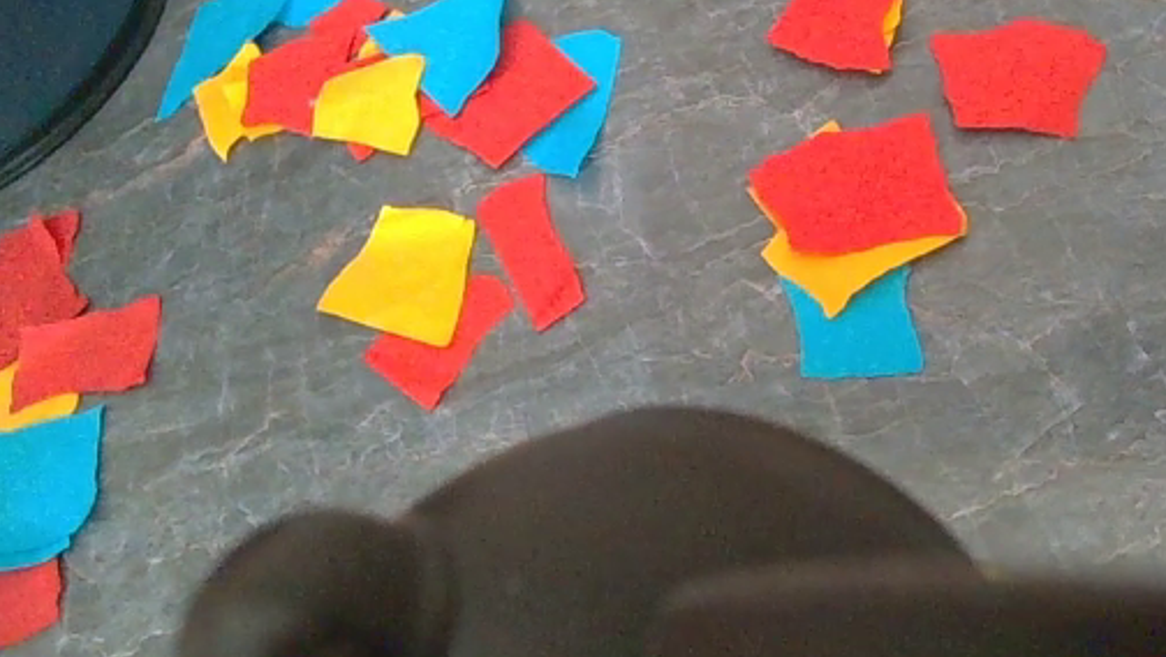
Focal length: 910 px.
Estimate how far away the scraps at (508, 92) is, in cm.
40.0
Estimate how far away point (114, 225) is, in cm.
42.0
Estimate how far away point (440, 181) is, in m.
0.383
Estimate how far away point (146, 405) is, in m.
0.362
